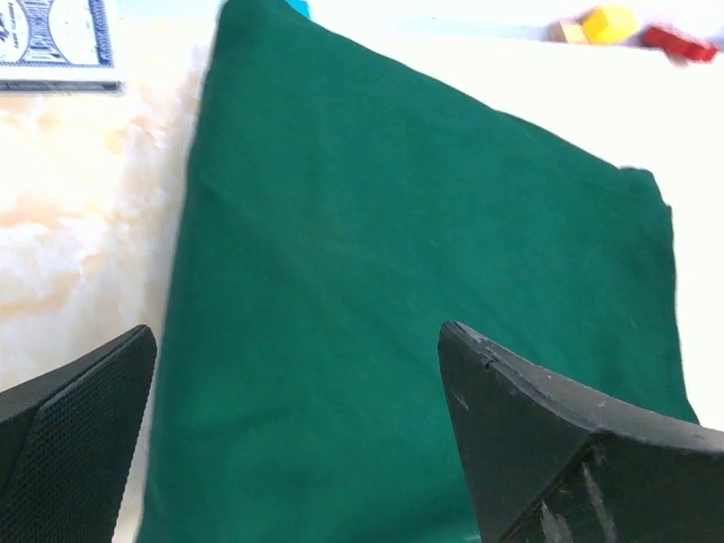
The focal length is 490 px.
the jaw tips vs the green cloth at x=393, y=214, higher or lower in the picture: lower
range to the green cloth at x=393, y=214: 28.9 centimeters
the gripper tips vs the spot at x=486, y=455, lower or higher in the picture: higher
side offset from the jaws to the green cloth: 5.7 centimeters to the right
